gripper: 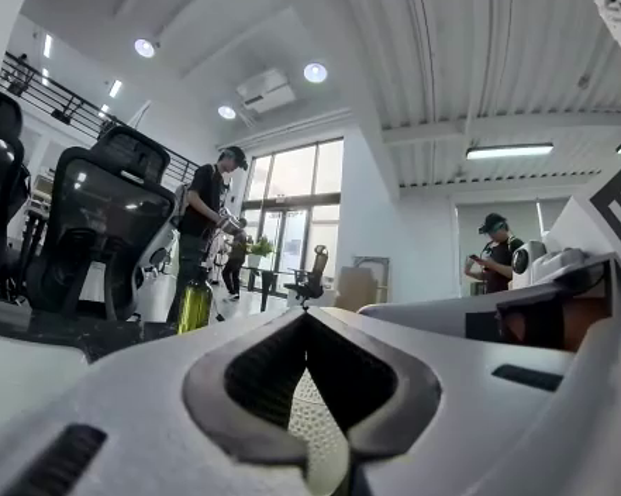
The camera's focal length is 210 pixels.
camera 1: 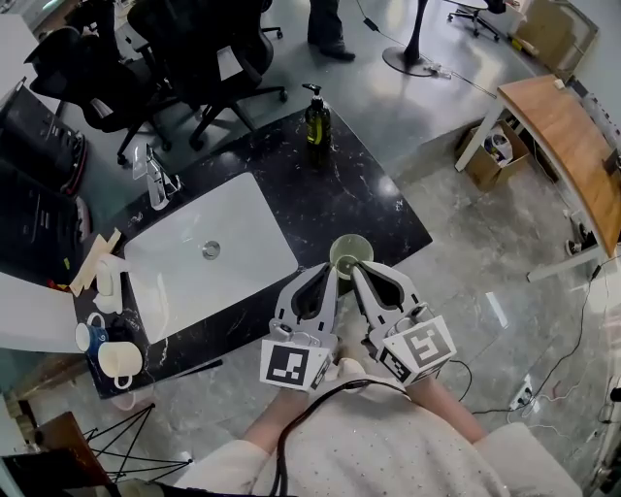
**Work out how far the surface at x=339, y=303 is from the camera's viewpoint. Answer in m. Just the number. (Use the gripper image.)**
3.0

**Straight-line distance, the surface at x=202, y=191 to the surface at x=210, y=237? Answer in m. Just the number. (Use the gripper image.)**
0.4

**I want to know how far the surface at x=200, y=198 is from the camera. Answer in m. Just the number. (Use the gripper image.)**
1.5

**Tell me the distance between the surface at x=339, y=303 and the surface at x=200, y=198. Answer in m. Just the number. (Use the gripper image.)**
2.3

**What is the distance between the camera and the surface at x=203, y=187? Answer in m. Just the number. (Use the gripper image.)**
1.5

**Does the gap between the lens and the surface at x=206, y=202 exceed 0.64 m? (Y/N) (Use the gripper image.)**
Y

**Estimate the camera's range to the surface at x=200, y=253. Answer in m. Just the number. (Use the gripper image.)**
1.5

